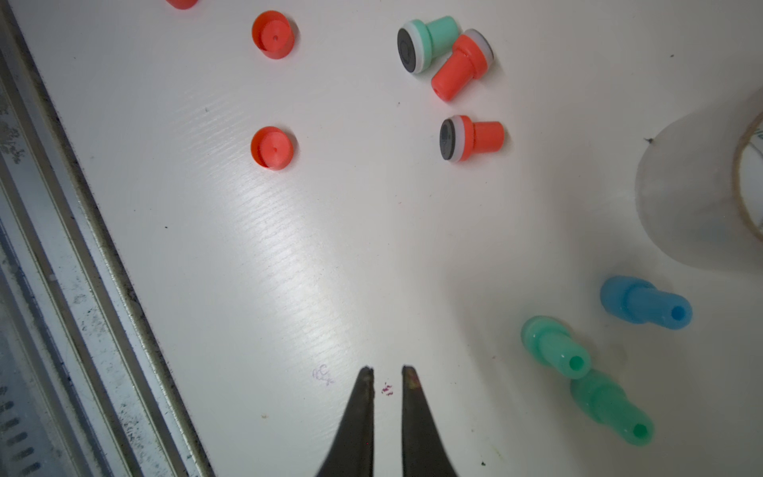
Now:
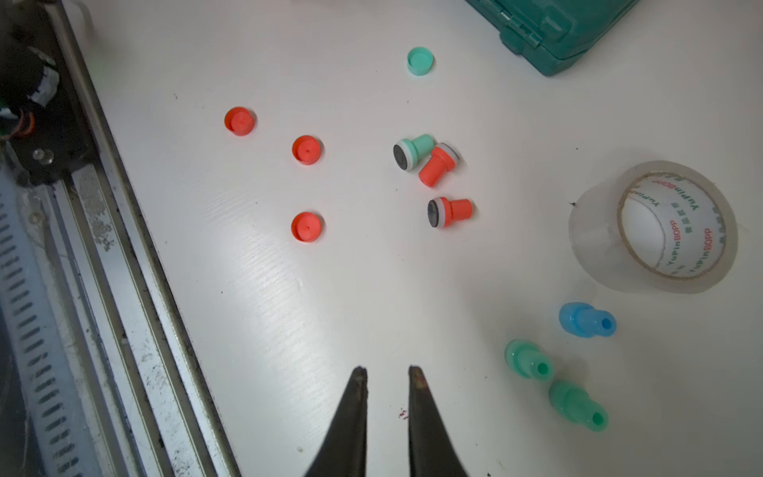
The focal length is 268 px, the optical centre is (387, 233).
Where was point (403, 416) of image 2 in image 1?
[386, 392]
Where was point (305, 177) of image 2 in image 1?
[271, 75]
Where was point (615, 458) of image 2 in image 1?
[639, 460]
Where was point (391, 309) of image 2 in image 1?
[380, 265]
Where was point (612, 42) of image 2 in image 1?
out of view
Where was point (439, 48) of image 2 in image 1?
out of view
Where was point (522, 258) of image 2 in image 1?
[563, 211]
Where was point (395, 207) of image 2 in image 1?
[394, 128]
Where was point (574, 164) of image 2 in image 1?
[661, 80]
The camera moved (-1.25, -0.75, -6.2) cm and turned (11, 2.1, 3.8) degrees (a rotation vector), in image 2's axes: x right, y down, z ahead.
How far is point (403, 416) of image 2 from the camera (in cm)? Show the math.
Match in image 1: (386, 392)
Lens distortion: small, but non-square pixels can throw off triangulation
Estimated depth ≈ 22.3 cm
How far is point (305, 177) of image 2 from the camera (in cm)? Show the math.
Match in image 1: (271, 75)
Lens distortion: small, but non-square pixels can throw off triangulation
Estimated depth ≈ 25.8 cm
